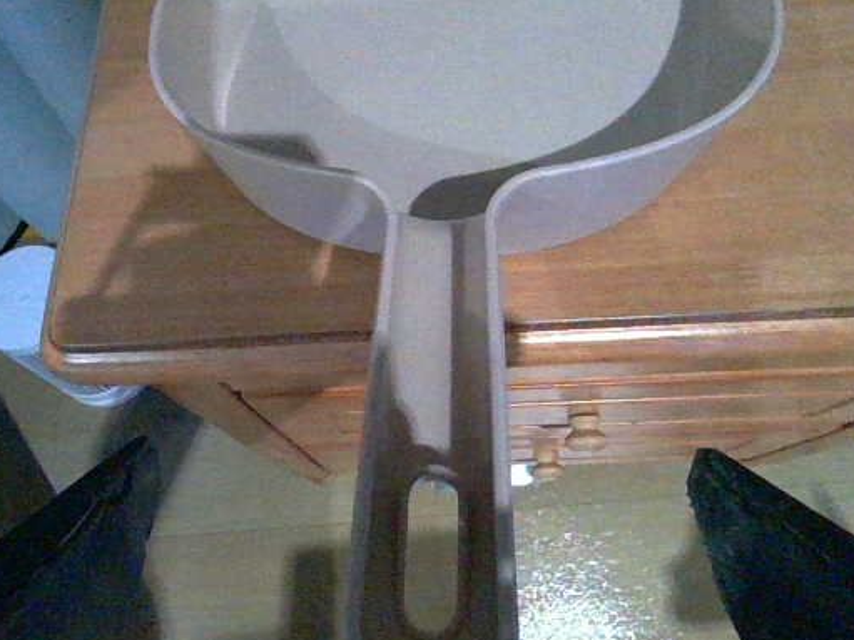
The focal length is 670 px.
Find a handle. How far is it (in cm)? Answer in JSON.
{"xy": [437, 418], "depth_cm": 15.8}
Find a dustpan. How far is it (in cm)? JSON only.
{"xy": [437, 116], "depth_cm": 27.0}
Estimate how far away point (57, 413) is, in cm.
78.3
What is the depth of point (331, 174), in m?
0.189
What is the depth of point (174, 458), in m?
0.747
